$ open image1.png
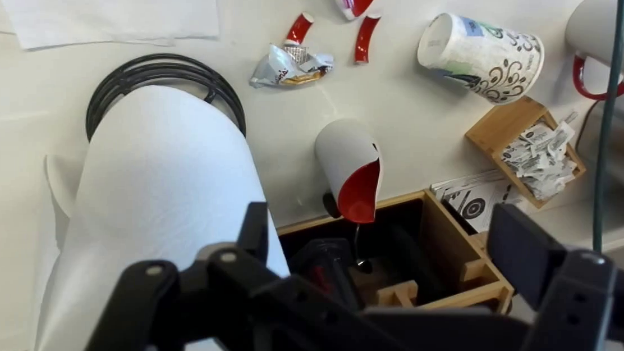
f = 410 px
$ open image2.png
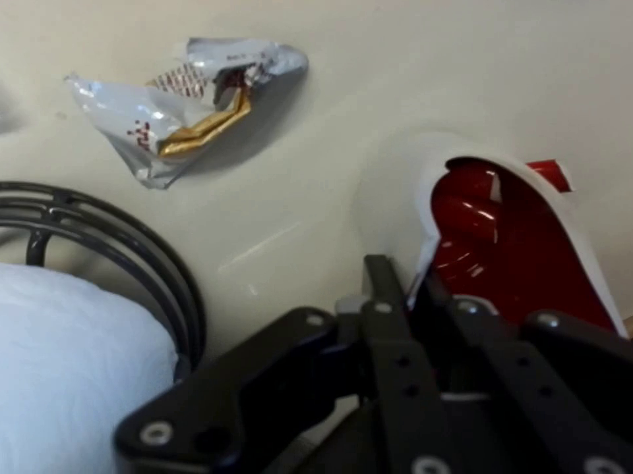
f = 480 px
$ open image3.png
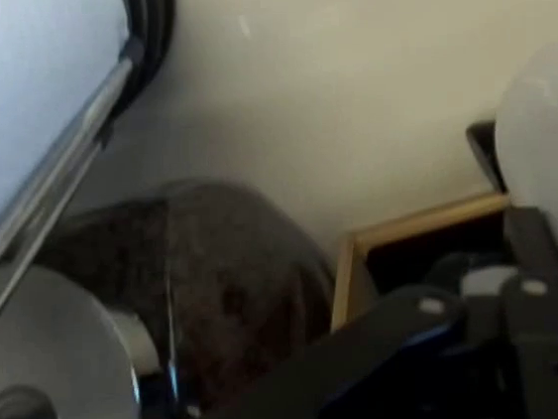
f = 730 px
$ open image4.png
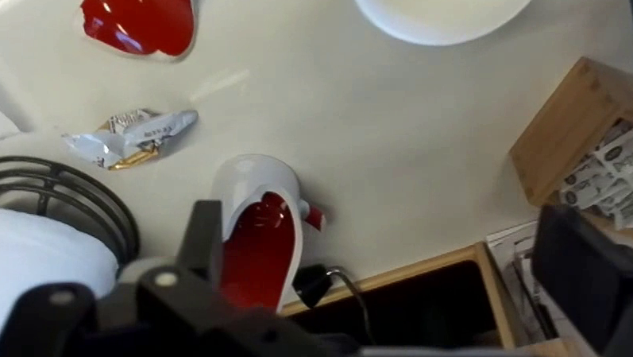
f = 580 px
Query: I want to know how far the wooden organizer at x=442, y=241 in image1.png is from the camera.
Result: roughly 61.4 cm
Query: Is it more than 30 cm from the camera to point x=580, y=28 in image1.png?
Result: yes
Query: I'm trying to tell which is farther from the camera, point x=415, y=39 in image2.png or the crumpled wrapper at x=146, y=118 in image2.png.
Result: point x=415, y=39 in image2.png
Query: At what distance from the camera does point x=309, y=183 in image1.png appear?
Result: roughly 56.1 cm
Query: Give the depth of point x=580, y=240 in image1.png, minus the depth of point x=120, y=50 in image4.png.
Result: 37.1 cm
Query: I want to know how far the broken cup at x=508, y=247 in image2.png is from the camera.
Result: roughly 18.5 cm
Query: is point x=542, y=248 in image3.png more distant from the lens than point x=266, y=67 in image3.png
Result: no
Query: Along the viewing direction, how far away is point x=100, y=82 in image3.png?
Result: roughly 27.5 cm
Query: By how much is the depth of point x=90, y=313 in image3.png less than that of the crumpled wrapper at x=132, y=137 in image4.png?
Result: 12.4 cm
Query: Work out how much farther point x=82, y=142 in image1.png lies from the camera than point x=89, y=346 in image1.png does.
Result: roughly 34.9 cm
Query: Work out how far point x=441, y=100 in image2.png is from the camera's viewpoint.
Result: roughly 23.1 cm
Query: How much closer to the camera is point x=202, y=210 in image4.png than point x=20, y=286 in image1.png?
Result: 36.6 cm
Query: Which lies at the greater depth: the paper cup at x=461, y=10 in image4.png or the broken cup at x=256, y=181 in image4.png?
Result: the broken cup
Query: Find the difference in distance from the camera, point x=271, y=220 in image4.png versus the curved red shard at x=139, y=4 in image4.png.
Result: roughly 9.4 cm
